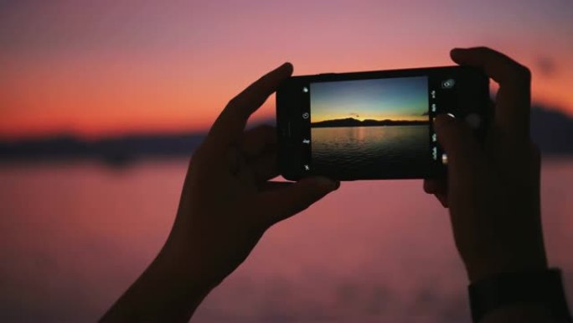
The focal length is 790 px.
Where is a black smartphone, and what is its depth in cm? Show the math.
Pixel: (374, 122)
Edge pixels: (278, 137), (487, 101)
Apparent span = √((487 − 278)² + (137 − 101)²) = 212 px
True span ≈ 14.4 cm
Distance = focal length × true span / apparent span = 790 × 14.4 / 212 = 53.7 cm
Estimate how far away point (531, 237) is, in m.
0.42
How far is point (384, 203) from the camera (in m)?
0.72
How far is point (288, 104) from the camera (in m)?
0.55
